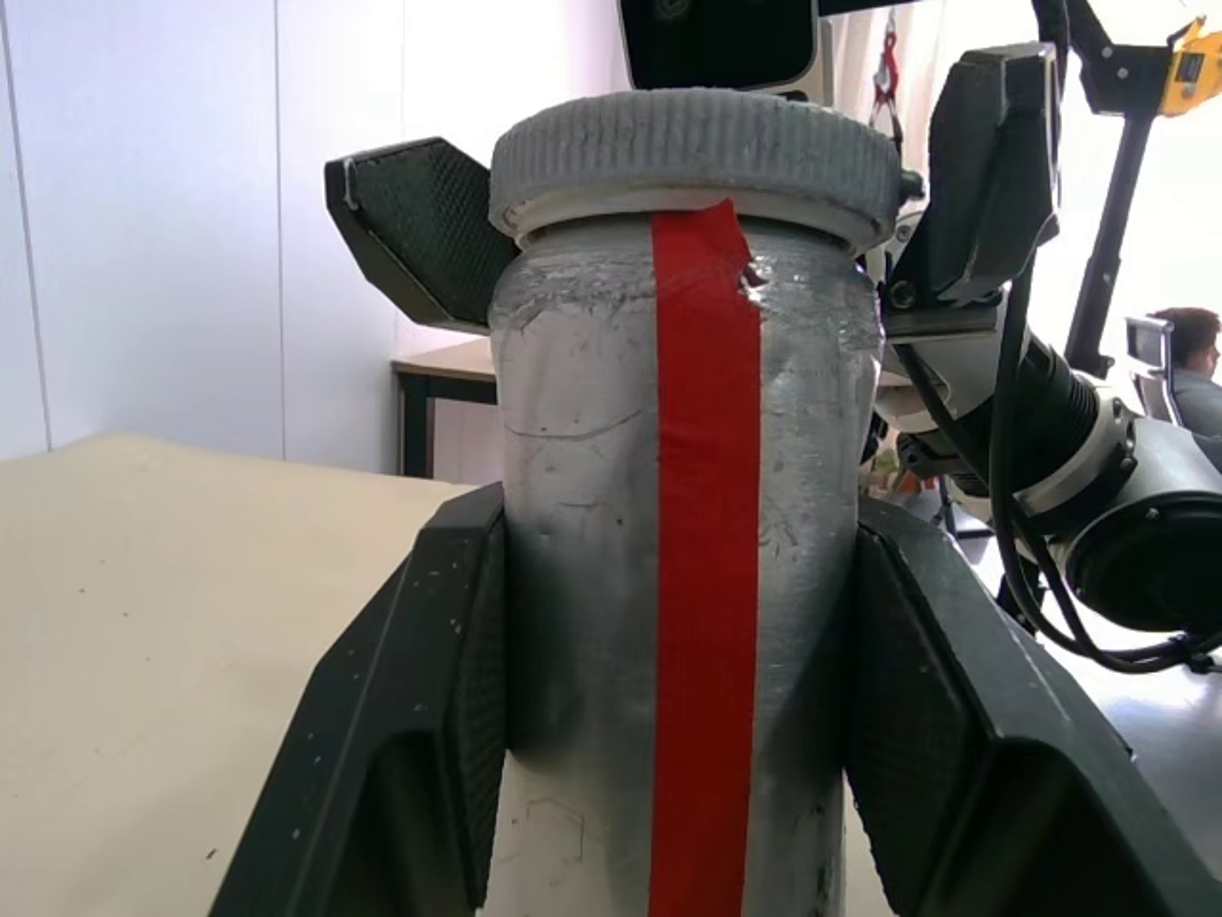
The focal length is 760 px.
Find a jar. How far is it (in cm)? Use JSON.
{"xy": [676, 574], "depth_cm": 7.0}
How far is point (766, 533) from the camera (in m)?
0.071
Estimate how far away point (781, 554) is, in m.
0.072
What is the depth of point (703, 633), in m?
0.070
